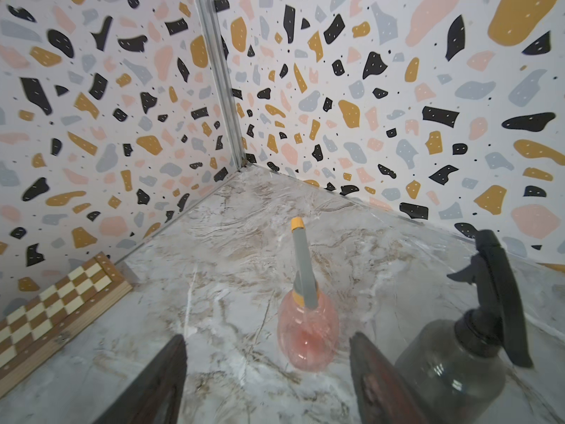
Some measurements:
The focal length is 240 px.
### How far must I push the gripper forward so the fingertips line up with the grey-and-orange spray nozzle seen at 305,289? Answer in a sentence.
The fingertips would draw level with the grey-and-orange spray nozzle seen at 305,289 after a forward move of 118 millimetres.

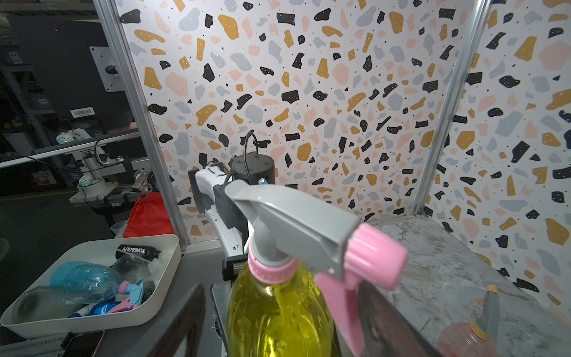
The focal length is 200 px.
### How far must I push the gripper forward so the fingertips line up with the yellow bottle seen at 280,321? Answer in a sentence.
The fingertips would draw level with the yellow bottle seen at 280,321 after a forward move of 11 millimetres.

